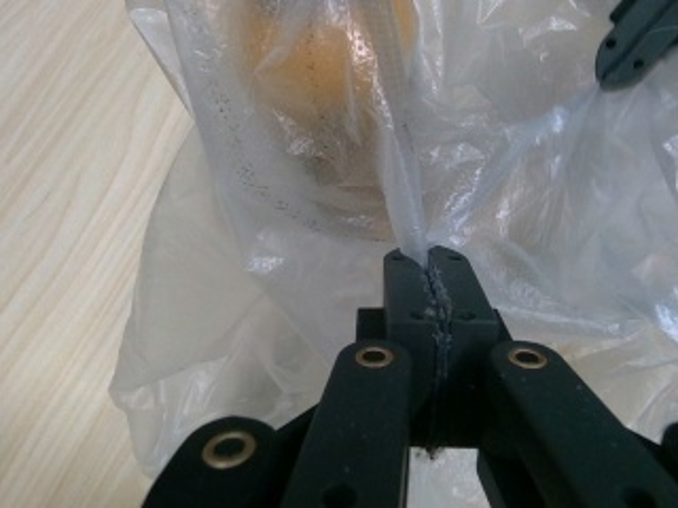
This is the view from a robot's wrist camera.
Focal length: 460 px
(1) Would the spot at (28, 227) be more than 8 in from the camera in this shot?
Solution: yes
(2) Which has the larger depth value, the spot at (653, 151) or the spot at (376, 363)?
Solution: the spot at (653, 151)
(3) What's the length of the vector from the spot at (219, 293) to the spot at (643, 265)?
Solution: 8.6 in
